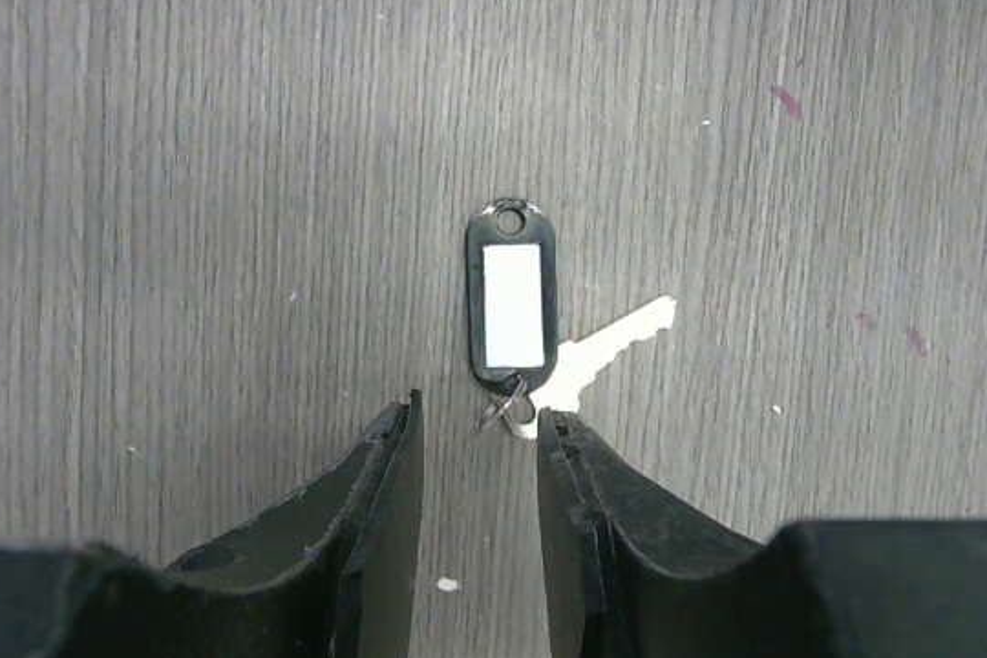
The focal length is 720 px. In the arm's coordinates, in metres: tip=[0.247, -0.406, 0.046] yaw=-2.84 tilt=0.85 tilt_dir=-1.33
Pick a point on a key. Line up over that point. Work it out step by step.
Key: at (600, 351)
Going straight down, the gripper lands at: (474, 404)
Gap right in the picture ≈ 0.031 m
Gap up in the picture ≈ 0.012 m
Picture right, in the arm's axes = (cos(yaw), sin(yaw)) = (cos(-2.84), sin(-2.84)) = (-0.955, -0.297)
Picture up, in the arm's axes = (-sin(yaw), cos(yaw)) = (0.297, -0.955)
Move = gap right × picture right + gap up × picture up = 0.031 × (-0.955, -0.297) + 0.012 × (0.297, -0.955) = (-0.026, -0.021) m
Goal = tip + move = (0.247, -0.406) + (-0.026, -0.021) = (0.221, -0.427) m
Length of the move = √((-0.026)² + (-0.021)²) = 0.033 m
Lined up to begin with (within 0.02 m)? 0.033 ≥ 0.02, so no
